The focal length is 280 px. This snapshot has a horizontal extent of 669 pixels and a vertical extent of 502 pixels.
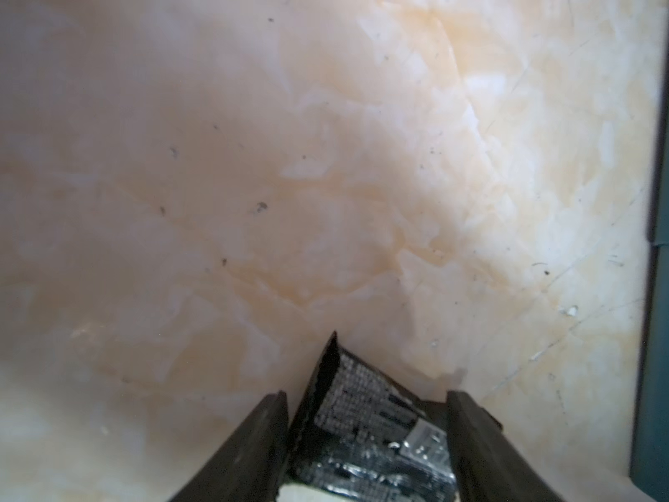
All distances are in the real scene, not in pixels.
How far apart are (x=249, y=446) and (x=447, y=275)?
9.5 centimetres

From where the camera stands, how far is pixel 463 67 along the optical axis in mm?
123

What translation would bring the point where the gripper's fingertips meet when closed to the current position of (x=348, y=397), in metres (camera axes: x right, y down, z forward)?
(-0.005, -0.002, 0.003)

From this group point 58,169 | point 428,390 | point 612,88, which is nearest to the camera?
point 58,169

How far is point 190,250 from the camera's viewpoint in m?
0.10

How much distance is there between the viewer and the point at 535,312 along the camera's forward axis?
136 millimetres

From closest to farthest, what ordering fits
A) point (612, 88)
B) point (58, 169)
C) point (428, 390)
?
1. point (58, 169)
2. point (428, 390)
3. point (612, 88)

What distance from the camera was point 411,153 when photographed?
0.387 feet

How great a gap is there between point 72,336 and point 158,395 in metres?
0.03

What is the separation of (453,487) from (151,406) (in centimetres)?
11.0

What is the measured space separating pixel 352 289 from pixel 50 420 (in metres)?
0.10

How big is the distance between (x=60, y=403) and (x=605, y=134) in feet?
0.87

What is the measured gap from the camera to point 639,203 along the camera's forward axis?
154 mm

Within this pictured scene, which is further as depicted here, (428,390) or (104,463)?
(428,390)

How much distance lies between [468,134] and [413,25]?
0.162ft

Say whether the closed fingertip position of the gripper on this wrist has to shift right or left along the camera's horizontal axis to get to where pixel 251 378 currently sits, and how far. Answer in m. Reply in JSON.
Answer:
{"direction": "left", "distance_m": 0.040}

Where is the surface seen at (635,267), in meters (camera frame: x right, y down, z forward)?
(0.186, 0.010, 0.154)

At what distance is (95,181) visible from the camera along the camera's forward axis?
0.09m

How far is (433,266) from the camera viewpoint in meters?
0.12

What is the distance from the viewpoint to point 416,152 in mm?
118

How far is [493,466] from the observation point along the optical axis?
0.195 feet

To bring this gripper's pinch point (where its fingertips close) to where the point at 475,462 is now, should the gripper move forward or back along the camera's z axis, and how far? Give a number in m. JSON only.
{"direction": "back", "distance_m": 0.027}

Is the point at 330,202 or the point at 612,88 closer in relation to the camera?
the point at 330,202

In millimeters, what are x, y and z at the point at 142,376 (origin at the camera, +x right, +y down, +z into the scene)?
(-60, 38, 98)

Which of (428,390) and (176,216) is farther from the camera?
(428,390)

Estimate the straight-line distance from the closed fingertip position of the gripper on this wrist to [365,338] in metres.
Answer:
0.03

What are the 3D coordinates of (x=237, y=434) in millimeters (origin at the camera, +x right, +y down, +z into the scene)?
(-25, 46, 79)
